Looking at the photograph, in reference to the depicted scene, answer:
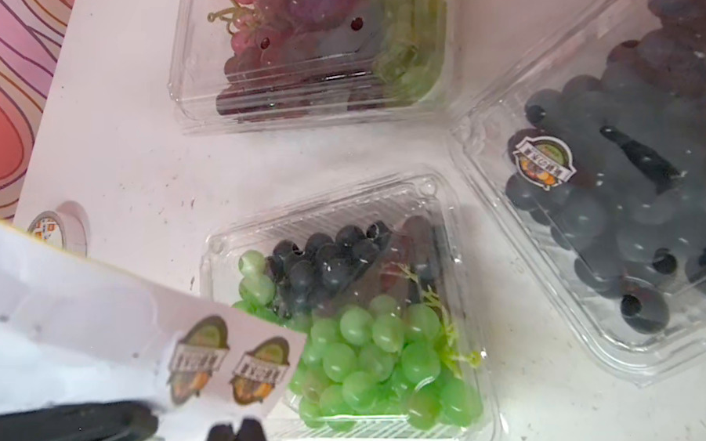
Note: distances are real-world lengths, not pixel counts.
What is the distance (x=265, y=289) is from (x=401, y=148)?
0.417ft

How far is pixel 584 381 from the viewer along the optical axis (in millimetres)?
307

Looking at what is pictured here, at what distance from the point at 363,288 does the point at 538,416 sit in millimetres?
105

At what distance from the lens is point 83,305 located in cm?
8.9

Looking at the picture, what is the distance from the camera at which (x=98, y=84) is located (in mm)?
548

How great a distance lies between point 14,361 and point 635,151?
0.238 meters

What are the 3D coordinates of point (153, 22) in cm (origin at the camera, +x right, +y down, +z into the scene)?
(-21.3, -19.7, 51.5)

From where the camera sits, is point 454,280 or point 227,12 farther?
point 227,12

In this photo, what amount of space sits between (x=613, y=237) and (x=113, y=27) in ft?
1.736

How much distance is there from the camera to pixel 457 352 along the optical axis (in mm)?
281

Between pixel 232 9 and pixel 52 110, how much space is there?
34.0 cm

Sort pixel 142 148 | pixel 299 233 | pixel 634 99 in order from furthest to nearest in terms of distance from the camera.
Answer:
pixel 142 148 > pixel 299 233 > pixel 634 99

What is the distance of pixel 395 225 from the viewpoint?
0.349 m

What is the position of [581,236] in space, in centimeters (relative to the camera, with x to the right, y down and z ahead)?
(9.7, 0.4, 26.2)

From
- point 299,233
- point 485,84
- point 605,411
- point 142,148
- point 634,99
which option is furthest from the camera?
point 142,148

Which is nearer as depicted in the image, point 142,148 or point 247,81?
point 247,81

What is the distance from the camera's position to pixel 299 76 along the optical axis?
1.117 feet

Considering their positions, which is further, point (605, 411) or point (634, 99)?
point (605, 411)

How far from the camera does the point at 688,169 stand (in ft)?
0.772

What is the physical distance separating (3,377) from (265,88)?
285mm

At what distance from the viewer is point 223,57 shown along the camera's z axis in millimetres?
385

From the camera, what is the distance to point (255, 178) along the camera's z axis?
1.384ft

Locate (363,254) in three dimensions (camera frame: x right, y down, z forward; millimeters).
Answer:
(3, 18, 327)
